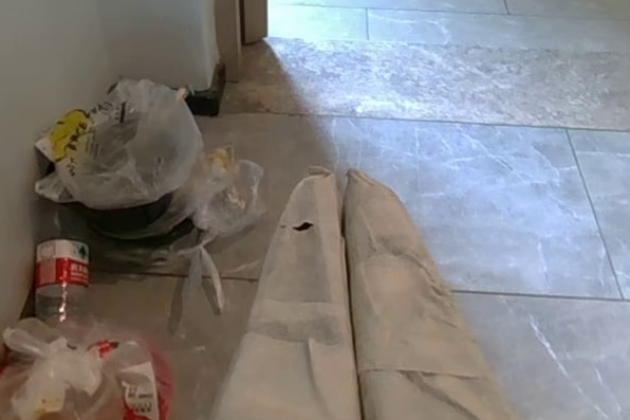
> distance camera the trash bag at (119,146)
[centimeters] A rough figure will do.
86 centimeters
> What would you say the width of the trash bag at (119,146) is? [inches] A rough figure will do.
8 inches
